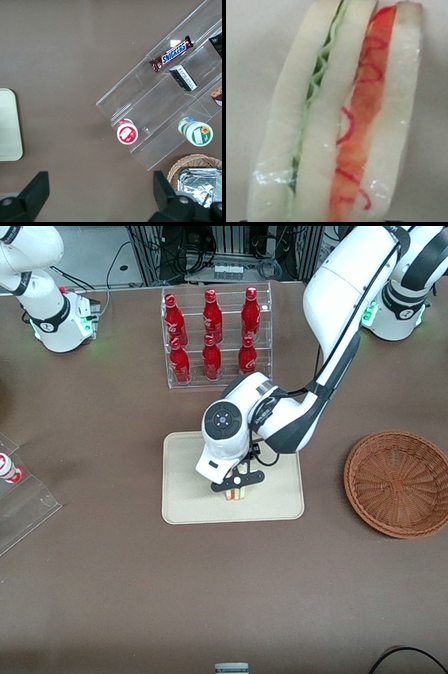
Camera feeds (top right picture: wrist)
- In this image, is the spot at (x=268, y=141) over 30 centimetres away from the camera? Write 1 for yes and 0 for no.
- 0
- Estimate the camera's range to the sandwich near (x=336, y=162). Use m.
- approx. 0.147 metres
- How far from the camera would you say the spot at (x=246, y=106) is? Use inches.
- approx. 8.4 inches
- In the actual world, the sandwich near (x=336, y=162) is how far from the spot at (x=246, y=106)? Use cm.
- approx. 8.1 centimetres
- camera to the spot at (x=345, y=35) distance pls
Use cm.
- approx. 17.3 centimetres
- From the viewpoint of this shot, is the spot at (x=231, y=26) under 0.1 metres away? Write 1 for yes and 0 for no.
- 0
